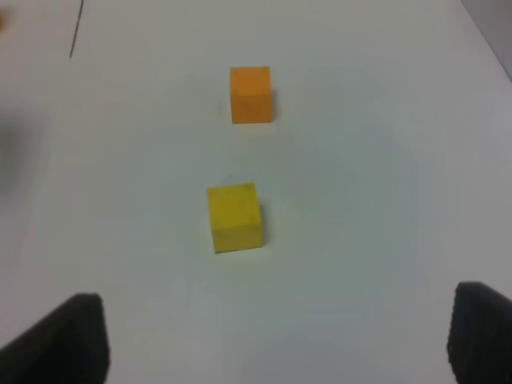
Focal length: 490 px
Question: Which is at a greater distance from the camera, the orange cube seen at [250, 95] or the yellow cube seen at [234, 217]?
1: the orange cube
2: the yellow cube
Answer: 1

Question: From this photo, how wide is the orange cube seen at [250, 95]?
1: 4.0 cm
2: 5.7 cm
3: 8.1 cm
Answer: 1

